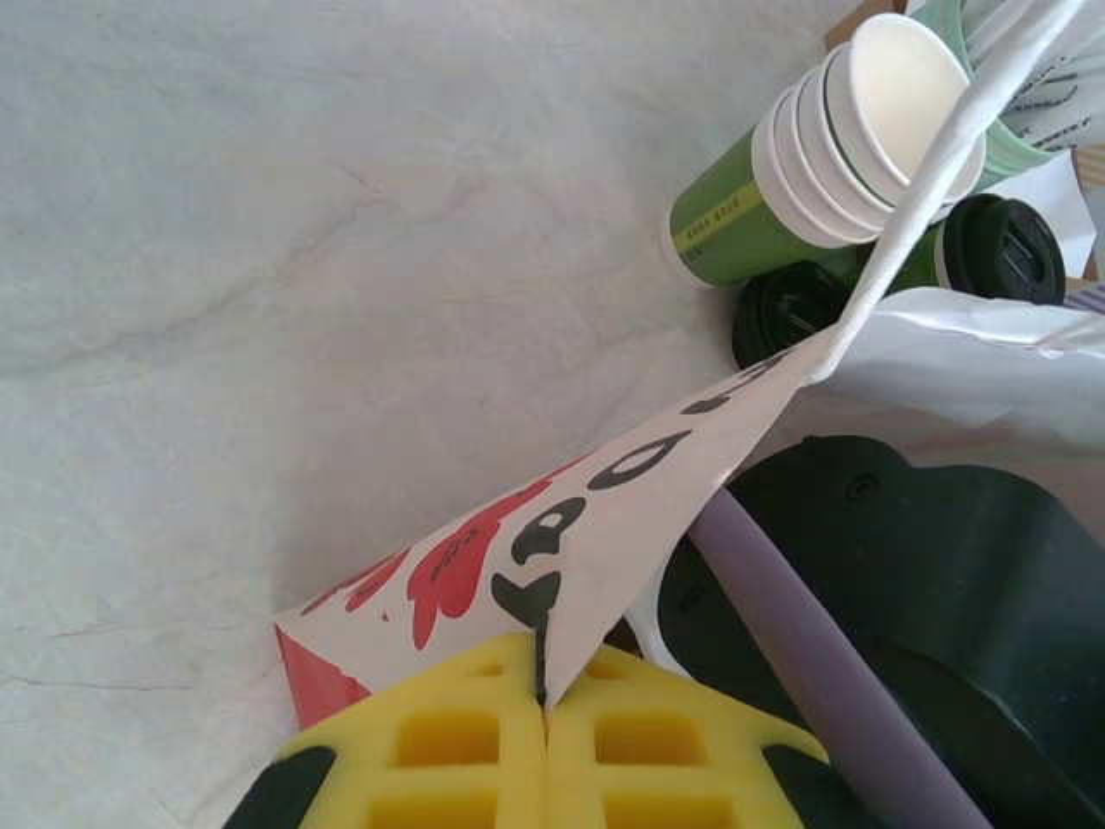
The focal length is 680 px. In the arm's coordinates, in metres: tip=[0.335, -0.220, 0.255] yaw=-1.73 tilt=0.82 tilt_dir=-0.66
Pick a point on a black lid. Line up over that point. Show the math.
Black lid: pixel (1007, 251)
Spot straight below the gripper: (305, 615)
Error right in the image ~ 0.338 m
Error up in the image ~ 0.189 m
Image right, in the arm's axes = (cos(yaw), sin(yaw)) = (cos(-1.73), sin(-1.73)) = (-0.159, -0.987)
Image up, in the arm's axes = (-sin(yaw), cos(yaw)) = (0.987, -0.159)
Move = error right * image right + error up * image up = 0.338 * (-0.159, -0.987) + 0.189 * (0.987, -0.159) = (0.133, -0.364) m
New position = tip + move = (0.335, -0.220) + (0.133, -0.364) = (0.468, -0.584) m
Distance to move = sqrt(0.133**2 + (-0.364)**2) = 0.388 m
Already lined up (within 0.02 m)? 0.388 >= 0.02, so no
